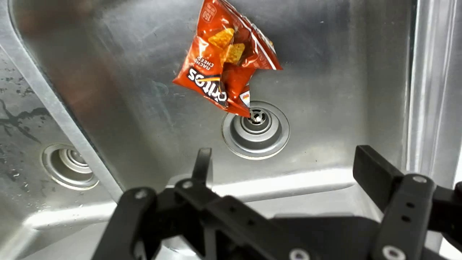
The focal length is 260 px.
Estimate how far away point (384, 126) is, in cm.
33.0
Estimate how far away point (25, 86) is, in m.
0.430
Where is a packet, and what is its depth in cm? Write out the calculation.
Position in the image: (231, 50)
Opposite edges: (208, 98), (249, 22)
Span in pixels = √((249 - 208)² + (98 - 22)²) = 86 px
True span ≈ 11.1 cm
Depth = focal length × true span / span in pixels = 260 × 11.1 / 86 = 33.6 cm
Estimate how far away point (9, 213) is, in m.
0.576
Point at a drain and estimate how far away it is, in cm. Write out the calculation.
Position in the image: (255, 134)
Opposite edges: (227, 146), (285, 117)
Span in pixels = √((285 - 227)² + (146 - 117)²) = 65 px
True span ≈ 11.6 cm
Depth = focal length × true span / span in pixels = 260 × 11.6 / 65 = 46.4 cm
